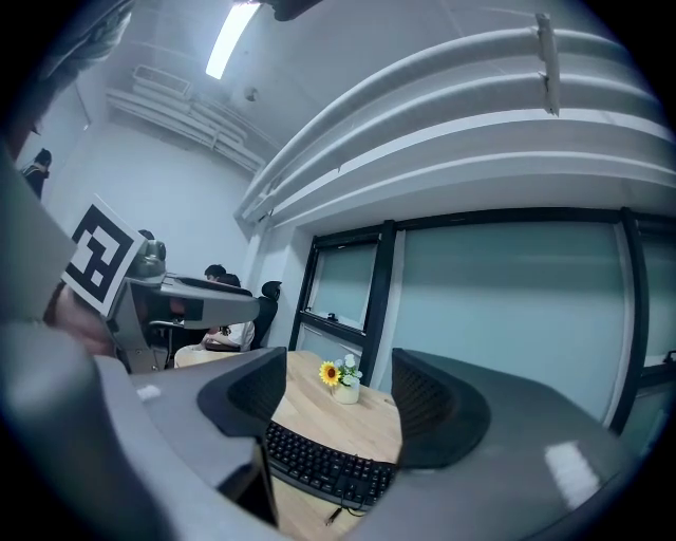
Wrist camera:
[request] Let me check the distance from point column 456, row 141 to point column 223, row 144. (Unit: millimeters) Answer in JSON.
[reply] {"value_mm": 2540}
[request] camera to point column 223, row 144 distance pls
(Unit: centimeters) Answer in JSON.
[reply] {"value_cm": 150.5}
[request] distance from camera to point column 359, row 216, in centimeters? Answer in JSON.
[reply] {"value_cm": 116.8}
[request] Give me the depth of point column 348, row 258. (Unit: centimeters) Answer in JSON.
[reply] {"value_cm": 147.4}
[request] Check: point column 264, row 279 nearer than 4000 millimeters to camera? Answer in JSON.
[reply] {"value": true}
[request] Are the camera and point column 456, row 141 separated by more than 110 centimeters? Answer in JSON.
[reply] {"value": false}
